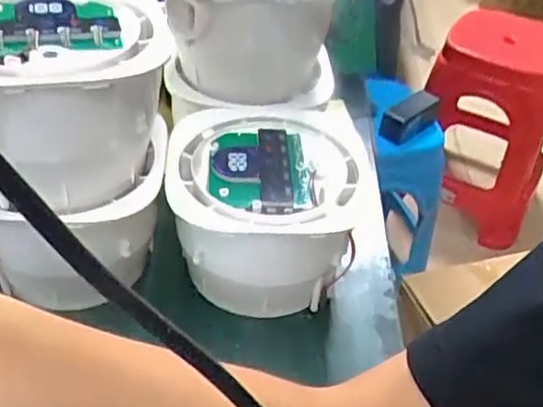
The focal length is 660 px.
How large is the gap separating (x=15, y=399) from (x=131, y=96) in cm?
19.6

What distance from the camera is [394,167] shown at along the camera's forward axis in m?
1.328

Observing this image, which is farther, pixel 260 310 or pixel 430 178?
pixel 430 178

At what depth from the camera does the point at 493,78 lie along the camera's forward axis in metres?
1.537

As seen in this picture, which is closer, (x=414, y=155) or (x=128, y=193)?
(x=128, y=193)

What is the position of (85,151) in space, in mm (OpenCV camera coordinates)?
(-108, -30, 381)

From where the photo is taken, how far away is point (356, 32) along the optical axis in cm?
70.1

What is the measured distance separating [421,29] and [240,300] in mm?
2248

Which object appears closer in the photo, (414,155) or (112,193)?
(112,193)

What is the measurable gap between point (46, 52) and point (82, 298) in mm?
178

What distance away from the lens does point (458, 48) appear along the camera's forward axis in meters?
1.601

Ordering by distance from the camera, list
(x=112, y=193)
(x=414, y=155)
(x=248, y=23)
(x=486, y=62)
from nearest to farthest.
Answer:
(x=112, y=193) < (x=248, y=23) < (x=414, y=155) < (x=486, y=62)

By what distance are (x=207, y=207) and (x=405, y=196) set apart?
1.003 meters

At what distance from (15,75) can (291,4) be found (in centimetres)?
20.0

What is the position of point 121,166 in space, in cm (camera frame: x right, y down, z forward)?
(-9.4, -2.3, 40.9)

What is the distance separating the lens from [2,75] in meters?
0.332

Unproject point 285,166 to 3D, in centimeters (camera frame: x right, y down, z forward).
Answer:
(0.9, -2.5, 44.7)

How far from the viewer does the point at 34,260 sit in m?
0.417

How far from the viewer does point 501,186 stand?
5.400ft

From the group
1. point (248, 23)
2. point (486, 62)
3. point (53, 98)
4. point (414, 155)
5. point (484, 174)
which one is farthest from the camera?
point (484, 174)

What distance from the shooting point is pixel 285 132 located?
48.0 cm

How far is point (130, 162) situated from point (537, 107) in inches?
53.71

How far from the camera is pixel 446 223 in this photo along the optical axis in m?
1.676
